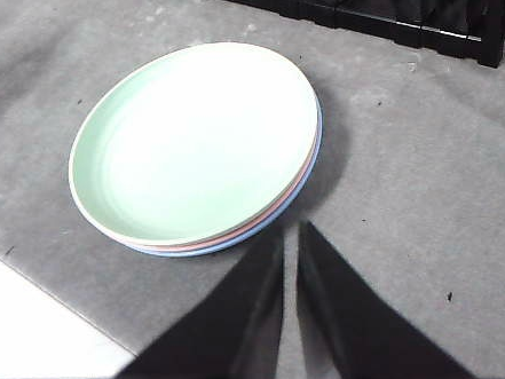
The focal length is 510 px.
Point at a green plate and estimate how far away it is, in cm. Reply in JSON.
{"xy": [194, 144], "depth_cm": 44.3}
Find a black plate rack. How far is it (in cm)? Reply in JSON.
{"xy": [474, 5], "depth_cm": 44.6}
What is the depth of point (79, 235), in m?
0.422
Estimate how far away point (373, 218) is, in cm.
37.1
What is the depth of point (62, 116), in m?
0.514
